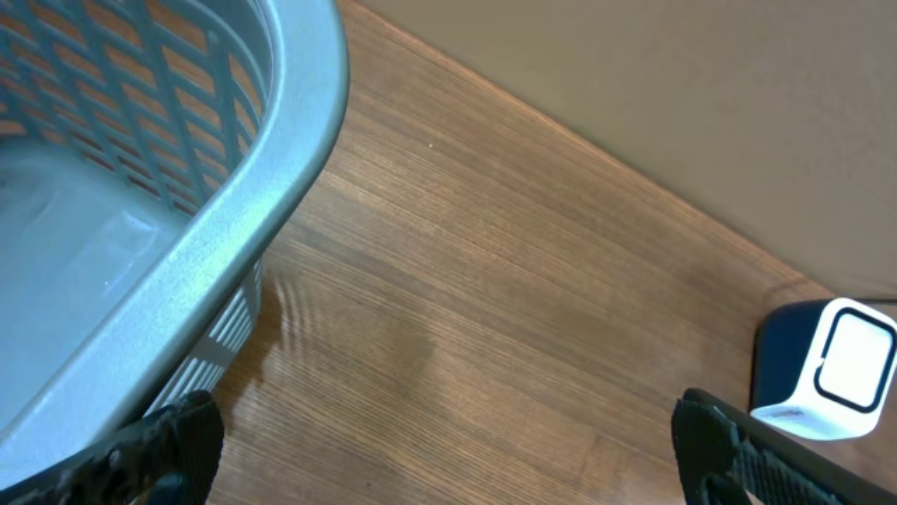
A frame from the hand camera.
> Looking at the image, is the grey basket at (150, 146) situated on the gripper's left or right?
left
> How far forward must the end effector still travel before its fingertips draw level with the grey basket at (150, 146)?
roughly 20.1 cm
